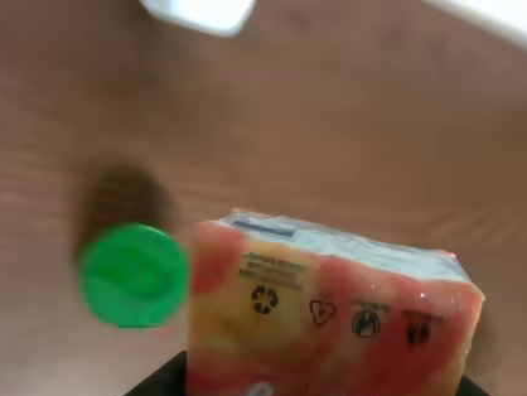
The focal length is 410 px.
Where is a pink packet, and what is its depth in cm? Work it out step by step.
Pixel: (332, 329)
Edge pixels: (189, 330), (469, 347)
Size in pixels = √((469 − 189)² + (347 − 330)²) = 281 px
Real size ≈ 5.0 cm
Distance from the camera = focal length × real size ÷ size in pixels = 410 × 5.0 ÷ 281 = 7.3 cm
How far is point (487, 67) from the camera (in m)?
0.60
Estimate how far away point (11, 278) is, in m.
0.29
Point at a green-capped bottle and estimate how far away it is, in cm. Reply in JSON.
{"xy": [133, 276], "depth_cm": 25.2}
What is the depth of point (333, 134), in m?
0.44
